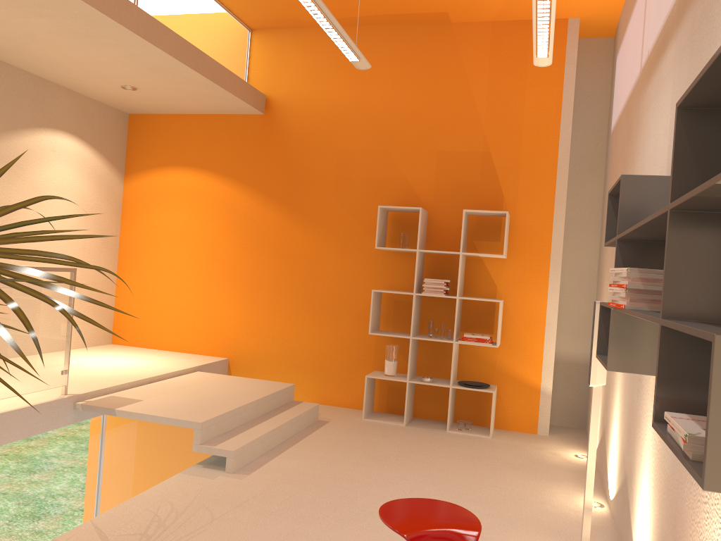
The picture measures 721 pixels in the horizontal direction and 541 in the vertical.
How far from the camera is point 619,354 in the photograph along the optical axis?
2.49 metres

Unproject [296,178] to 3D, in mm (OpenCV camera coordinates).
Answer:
(-667, -951, 6462)

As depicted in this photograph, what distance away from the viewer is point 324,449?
15.7 feet

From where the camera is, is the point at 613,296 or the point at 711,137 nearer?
the point at 711,137

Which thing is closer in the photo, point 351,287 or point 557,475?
point 557,475

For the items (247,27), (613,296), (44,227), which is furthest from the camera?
(247,27)

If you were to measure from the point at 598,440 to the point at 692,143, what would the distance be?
391cm

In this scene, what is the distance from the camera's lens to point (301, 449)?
472 centimetres

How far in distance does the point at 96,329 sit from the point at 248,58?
11.0ft

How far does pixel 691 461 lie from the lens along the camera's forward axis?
1.17 m

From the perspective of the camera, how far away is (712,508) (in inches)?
72.5

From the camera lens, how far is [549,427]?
6093 mm

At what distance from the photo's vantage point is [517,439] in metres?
5.53

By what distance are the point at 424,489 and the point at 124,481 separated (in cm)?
260

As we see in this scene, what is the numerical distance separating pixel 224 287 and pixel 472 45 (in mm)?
3514

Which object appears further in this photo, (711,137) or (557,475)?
(557,475)

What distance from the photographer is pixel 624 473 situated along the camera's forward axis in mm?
3507

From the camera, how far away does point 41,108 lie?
582cm

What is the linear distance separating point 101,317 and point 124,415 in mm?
2844

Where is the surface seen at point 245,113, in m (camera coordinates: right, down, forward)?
(-1.21, -1.66, 6.58)

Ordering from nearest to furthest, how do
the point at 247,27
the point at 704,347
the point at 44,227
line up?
1. the point at 704,347
2. the point at 44,227
3. the point at 247,27

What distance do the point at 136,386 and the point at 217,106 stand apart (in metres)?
2.95

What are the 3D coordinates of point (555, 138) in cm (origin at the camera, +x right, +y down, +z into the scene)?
(180, -122, 577)
